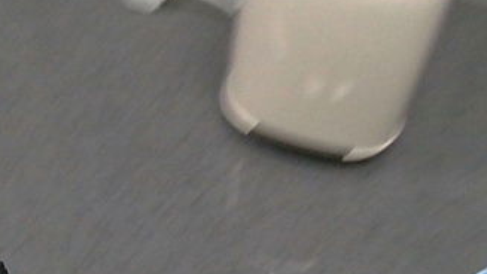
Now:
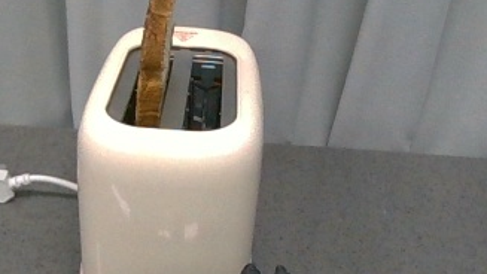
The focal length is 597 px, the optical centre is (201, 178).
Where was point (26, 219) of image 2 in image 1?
[171, 31]
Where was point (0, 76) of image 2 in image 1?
out of view
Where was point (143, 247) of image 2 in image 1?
[300, 67]
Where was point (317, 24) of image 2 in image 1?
out of view
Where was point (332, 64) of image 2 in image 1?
out of view
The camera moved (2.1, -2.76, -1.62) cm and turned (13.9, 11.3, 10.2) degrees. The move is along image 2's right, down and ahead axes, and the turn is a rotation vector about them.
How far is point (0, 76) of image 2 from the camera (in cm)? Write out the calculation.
In image 1: out of view, so can't triangulate
Estimated depth ≈ 67.7 cm
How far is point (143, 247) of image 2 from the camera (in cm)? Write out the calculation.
In image 1: (300, 67)
Lens distortion: small
With the camera's turn undone = (300, 67) rotated by (-13.9, -11.3, -10.2) degrees = (173, 208)
Parallax in y = 208 - 247 = -39 px
Pixels from centre = 208 - 178 = 30 px
Depth = (focal length · move down - pixels from centre · move ahead) / parallax = (597 · (-2.76) - 30 · (-1.62)) / (-39) = (-1647.72 - (-48.6)) / (-39) = -1599.12 / (-39) = 41.0 cm
